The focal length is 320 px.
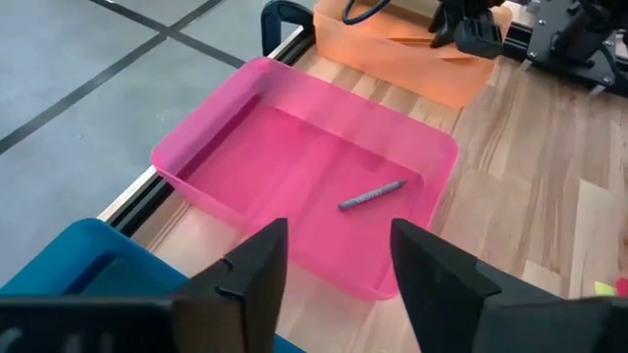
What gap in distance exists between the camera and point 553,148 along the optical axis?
1.373 ft

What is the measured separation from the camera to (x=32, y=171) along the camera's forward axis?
4.462 feet

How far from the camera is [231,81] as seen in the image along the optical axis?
37.0 cm

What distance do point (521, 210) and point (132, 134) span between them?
63.14 inches

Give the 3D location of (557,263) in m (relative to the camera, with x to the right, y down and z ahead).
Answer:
(0.255, 0.088, 0.331)

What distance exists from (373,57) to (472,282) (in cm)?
43.5

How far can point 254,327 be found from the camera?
2.55 inches

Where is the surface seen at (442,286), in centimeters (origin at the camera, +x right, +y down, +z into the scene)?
(2.9, 2.5, 7.3)

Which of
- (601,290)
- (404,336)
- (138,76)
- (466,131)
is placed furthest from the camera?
(138,76)

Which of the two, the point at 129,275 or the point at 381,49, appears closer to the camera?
the point at 129,275

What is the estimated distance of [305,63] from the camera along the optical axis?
0.48 meters

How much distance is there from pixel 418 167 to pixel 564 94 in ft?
0.97

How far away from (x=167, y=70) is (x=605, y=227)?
1933 mm

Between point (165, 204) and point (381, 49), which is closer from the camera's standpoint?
point (165, 204)

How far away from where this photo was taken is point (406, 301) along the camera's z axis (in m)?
0.09

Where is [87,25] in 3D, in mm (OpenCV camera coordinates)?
(-1399, -949, 1926)

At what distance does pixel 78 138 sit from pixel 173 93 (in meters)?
0.48

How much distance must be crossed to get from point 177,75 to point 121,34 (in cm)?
53.3

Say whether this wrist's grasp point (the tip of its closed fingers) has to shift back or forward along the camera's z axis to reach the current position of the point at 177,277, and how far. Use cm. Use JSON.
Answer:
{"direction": "forward", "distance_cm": 13.5}

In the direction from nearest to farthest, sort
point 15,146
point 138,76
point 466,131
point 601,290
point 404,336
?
point 404,336, point 601,290, point 466,131, point 15,146, point 138,76

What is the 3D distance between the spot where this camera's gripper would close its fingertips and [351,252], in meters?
0.23

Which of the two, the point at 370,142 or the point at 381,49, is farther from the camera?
the point at 381,49

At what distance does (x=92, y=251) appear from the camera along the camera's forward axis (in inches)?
11.21

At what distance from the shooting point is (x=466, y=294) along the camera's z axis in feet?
0.21

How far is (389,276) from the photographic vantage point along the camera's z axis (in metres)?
0.32

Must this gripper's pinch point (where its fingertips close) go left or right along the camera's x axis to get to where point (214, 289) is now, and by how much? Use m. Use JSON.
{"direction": "left", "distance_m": 0.029}

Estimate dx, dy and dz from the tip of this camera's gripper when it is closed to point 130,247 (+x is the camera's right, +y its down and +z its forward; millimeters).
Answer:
(-166, 38, 155)
